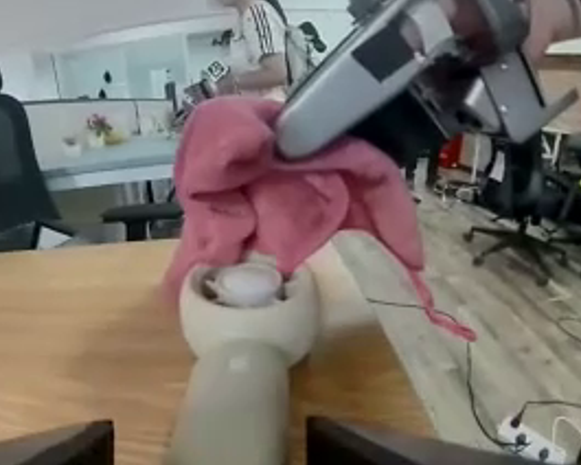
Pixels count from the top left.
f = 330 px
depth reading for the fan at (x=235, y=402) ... 109 millimetres.
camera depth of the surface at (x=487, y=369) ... 1175 millimetres.
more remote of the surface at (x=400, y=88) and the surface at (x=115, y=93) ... The surface at (x=115, y=93).
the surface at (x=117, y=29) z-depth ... 3959 millimetres.
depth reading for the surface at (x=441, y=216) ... 2766 millimetres.
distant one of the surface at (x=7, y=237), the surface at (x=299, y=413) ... The surface at (x=7, y=237).
